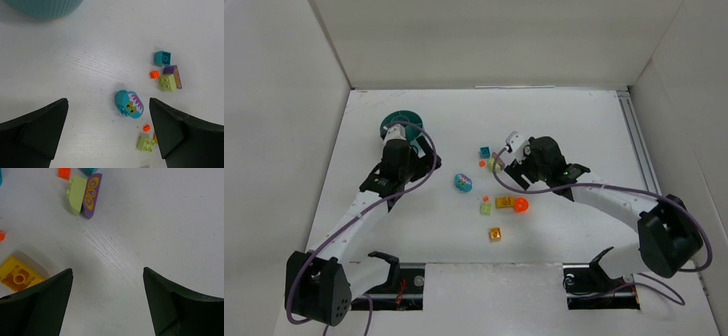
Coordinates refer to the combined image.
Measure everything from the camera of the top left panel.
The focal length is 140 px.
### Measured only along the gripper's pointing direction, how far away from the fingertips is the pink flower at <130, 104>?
6.3 centimeters from the fingertips.

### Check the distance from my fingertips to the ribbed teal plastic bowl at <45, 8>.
Something like 14.3 centimeters.

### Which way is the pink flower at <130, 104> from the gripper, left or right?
Going by the photo, right.

